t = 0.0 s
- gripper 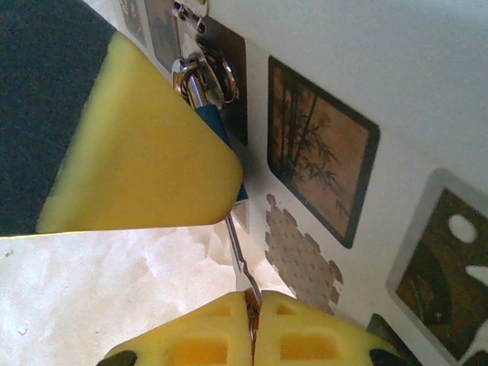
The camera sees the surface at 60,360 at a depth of 0.180 meters.
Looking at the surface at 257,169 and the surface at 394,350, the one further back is the surface at 257,169.
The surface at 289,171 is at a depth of 0.076 meters.
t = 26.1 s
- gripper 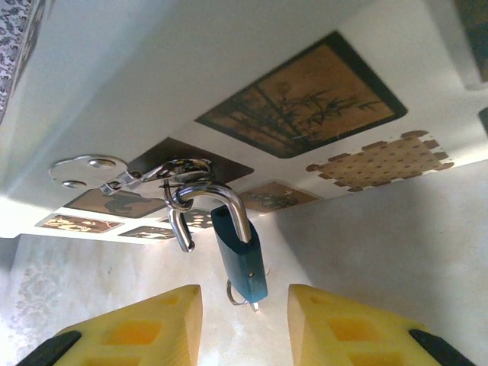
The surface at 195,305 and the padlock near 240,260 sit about 0.017 meters from each other.
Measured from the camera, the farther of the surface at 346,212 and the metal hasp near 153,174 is the surface at 346,212.
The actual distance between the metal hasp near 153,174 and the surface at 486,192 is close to 0.082 meters.
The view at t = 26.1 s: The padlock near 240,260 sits 0.086 meters from the camera.
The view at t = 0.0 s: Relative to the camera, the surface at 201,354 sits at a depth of 0.073 meters.
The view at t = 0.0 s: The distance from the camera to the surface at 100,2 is 0.408 meters.
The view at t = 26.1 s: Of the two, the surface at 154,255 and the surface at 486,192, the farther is the surface at 154,255.
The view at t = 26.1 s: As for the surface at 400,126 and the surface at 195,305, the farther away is the surface at 195,305.
